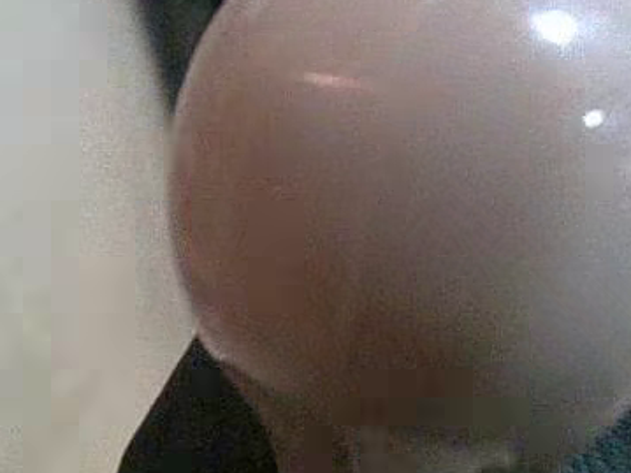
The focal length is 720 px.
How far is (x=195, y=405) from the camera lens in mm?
66

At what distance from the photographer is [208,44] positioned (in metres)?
0.06

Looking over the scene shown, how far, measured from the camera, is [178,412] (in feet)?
0.22

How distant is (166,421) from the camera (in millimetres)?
66

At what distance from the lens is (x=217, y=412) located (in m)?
0.07
